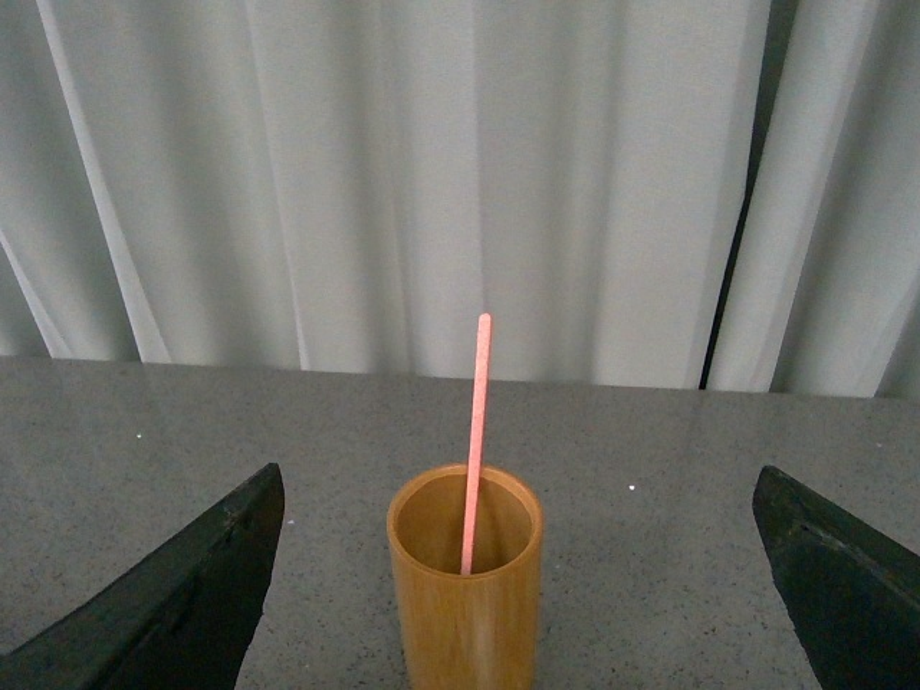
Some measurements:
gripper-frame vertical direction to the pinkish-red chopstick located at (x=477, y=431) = Down.
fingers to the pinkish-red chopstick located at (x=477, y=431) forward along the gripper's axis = 17.5 cm.
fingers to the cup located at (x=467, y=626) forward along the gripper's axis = 9.5 cm.
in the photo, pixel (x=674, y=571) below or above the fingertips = Below.
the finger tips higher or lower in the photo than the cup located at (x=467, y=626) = Higher.
